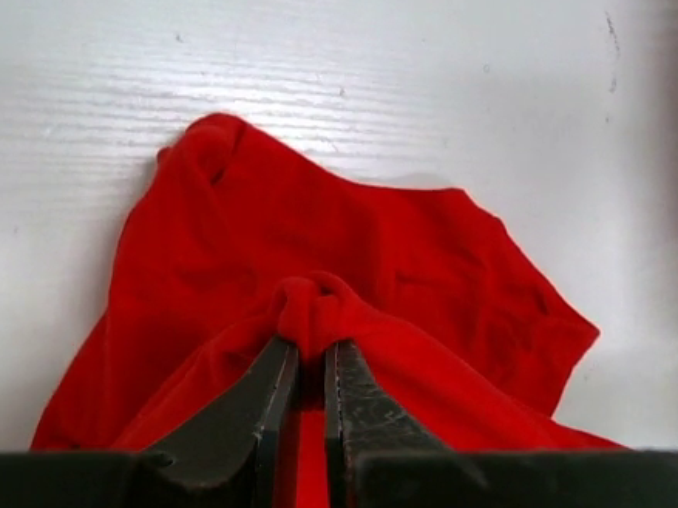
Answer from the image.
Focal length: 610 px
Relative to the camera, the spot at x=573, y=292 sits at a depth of 35.1 centimeters.
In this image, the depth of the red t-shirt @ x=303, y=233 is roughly 26.8 centimeters.
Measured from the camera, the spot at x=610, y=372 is 36.9 centimeters away.
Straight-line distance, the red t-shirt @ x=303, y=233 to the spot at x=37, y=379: 12.2 centimeters.
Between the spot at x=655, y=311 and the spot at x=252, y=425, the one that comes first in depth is the spot at x=252, y=425.
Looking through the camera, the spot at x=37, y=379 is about 23.2 centimeters away.
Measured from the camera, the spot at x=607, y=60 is 35.5 centimeters away.
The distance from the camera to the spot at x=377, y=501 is 3.2 centimeters.
